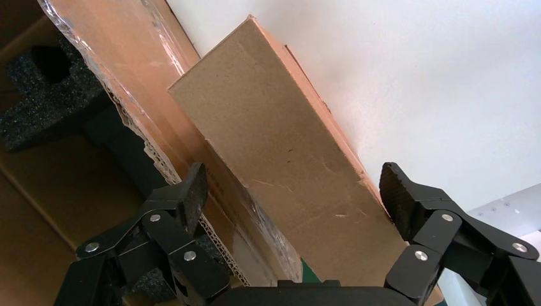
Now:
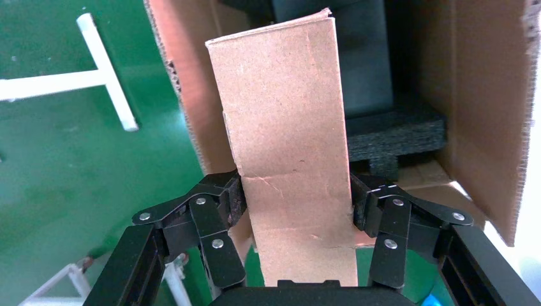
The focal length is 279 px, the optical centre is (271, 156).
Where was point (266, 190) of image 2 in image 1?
moved
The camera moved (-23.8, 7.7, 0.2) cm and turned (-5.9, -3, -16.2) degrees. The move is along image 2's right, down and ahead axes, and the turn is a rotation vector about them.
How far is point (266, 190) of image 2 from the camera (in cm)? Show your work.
In image 1: it moved, so can't triangulate
Estimated depth ≈ 14.2 cm
